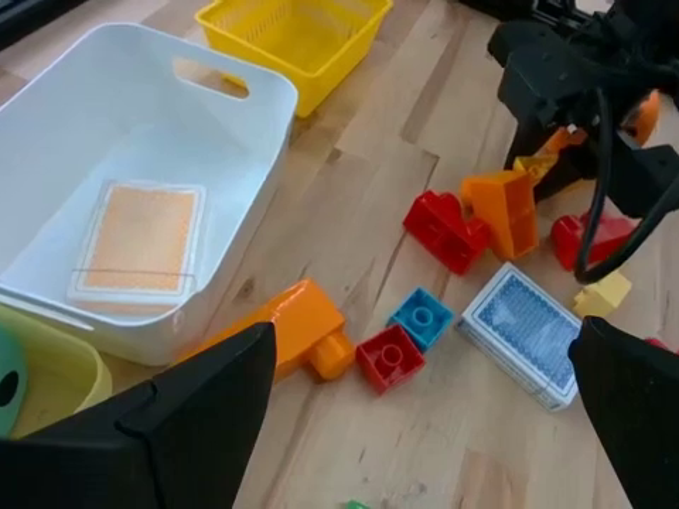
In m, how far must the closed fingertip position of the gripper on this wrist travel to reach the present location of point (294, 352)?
0.169

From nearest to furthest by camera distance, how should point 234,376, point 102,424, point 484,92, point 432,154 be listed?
point 102,424, point 234,376, point 432,154, point 484,92

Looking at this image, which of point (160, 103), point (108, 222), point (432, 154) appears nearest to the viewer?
point (108, 222)

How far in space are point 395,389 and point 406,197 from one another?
0.534ft

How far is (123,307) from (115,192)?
0.279 feet

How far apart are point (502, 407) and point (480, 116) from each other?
0.292 m

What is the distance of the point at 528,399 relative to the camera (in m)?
0.301

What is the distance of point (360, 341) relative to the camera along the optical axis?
30.6 centimetres

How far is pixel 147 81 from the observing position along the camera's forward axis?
0.344m

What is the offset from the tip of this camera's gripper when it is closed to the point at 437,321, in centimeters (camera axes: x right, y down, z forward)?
(4.6, 2.5, 19.8)

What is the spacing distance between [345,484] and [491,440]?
0.097 m

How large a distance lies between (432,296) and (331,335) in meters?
0.076

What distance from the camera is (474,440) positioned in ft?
0.922

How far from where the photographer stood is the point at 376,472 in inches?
10.40

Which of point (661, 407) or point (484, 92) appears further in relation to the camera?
point (484, 92)

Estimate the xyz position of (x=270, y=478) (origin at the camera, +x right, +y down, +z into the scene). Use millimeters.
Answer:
(-37, 124, 256)

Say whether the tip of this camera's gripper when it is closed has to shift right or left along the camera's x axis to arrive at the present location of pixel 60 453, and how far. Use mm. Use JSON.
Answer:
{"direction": "left", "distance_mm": 49}

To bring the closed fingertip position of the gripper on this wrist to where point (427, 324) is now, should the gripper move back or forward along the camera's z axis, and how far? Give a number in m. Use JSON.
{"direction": "forward", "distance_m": 0.187}

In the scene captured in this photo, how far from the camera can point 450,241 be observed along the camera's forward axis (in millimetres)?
335

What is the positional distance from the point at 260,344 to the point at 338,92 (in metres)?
0.381

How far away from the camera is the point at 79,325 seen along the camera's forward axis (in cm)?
22.7

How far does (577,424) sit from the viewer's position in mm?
295

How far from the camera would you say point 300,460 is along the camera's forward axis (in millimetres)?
262

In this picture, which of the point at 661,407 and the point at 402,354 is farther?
the point at 402,354

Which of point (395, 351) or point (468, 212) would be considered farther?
point (468, 212)

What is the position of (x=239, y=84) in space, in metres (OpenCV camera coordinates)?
(-0.073, -0.127, 0.349)

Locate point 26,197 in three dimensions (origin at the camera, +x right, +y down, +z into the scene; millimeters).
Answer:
(-189, -35, 295)
